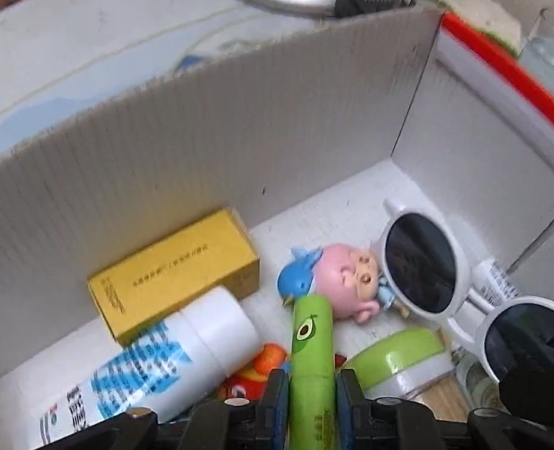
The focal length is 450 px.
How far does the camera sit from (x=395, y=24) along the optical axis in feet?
0.582

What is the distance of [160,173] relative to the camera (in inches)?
6.51

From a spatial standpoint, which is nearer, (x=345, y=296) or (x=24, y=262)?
(x=24, y=262)

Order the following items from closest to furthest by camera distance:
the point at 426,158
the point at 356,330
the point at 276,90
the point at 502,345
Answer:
the point at 502,345, the point at 276,90, the point at 356,330, the point at 426,158

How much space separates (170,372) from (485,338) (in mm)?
116

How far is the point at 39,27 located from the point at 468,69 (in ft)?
1.177

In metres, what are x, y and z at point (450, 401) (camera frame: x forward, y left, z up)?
(0.155, -0.067, -0.067)

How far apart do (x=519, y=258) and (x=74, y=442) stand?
0.218 m

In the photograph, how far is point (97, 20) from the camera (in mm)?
346

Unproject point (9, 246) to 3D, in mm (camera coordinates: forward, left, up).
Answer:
(137, 94, -5)

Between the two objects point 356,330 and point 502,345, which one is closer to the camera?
point 502,345

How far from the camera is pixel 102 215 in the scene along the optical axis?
16.0cm

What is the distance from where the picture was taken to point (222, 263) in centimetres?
18.6

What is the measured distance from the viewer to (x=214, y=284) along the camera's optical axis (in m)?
0.183

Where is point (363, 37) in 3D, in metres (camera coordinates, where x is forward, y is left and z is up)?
(0.174, -0.034, 0.079)

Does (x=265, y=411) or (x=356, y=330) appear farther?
(x=356, y=330)

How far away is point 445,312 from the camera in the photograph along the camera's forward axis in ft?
0.572

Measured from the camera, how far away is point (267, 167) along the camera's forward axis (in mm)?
204

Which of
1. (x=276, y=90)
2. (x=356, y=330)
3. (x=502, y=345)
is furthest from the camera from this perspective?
(x=356, y=330)

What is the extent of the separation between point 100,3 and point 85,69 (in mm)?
106

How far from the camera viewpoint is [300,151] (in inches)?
8.28

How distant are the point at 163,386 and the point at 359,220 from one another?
0.140m

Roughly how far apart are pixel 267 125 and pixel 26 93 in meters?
0.223
